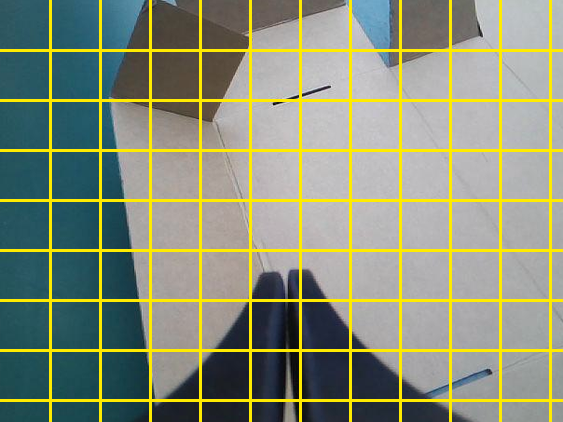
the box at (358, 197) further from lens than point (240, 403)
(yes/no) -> Yes
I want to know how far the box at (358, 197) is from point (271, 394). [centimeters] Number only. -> 32
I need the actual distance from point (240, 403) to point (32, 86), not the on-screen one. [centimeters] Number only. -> 52
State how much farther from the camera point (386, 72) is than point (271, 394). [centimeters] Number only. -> 38
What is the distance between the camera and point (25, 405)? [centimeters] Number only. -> 32
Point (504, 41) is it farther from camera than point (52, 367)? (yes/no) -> Yes
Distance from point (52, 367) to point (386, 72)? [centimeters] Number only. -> 38
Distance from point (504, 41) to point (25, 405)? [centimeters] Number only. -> 52
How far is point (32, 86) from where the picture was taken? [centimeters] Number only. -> 49
